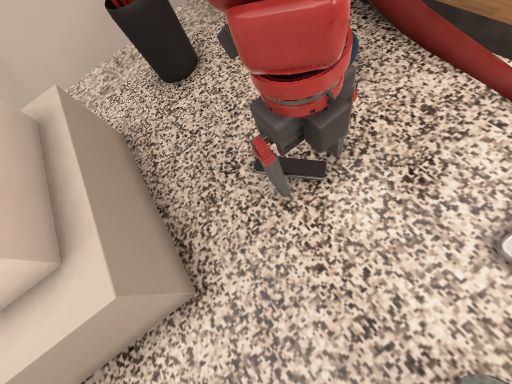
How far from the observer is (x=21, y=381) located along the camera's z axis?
0.616 feet

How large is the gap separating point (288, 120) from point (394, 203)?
0.616 feet

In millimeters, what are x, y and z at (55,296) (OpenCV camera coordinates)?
(-173, 90, 192)

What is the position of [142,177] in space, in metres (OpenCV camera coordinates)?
(-0.203, -0.026, 0.396)

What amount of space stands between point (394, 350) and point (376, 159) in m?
0.215

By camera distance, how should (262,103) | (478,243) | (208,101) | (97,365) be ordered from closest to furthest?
1. (262,103)
2. (478,243)
3. (97,365)
4. (208,101)

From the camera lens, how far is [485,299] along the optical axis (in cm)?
21.4

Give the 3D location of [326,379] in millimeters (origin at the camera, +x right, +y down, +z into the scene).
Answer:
(71, 189, 223)

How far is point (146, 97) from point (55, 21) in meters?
0.778

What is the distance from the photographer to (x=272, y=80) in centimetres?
14.8

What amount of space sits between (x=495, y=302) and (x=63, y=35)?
1.406 meters

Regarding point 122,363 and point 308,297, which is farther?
point 122,363

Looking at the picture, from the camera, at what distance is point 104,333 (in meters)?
0.214

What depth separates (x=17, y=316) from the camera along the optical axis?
194 millimetres

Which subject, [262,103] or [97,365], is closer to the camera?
[262,103]

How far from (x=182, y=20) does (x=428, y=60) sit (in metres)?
0.560

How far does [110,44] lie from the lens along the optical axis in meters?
0.984

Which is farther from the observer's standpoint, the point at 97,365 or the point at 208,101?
the point at 208,101

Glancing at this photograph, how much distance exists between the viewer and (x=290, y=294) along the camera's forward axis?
261 mm

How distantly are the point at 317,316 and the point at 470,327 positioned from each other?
0.140 m

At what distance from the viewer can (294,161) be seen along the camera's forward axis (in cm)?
31.1

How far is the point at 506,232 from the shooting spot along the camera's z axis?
230 millimetres

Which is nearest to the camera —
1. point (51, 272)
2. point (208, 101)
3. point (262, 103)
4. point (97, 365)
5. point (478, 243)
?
point (262, 103)
